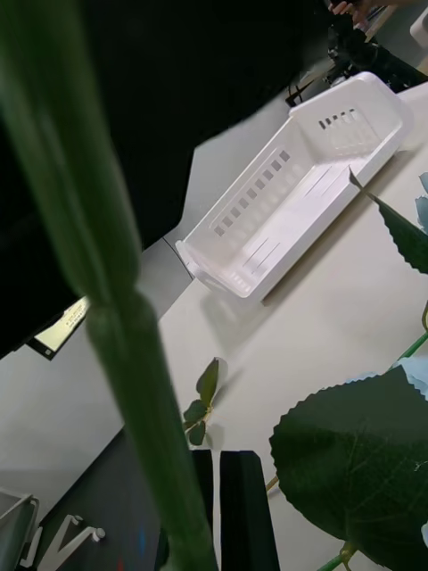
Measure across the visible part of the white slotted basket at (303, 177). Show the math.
True size ≈ 37.5 cm
Opposite edges: (205, 284), (385, 85)
Size in pixels = √((385 − 205)² + (284 − 85)²) = 268 px
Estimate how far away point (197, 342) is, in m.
0.635
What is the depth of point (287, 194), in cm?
73.0
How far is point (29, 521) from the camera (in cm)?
189.6
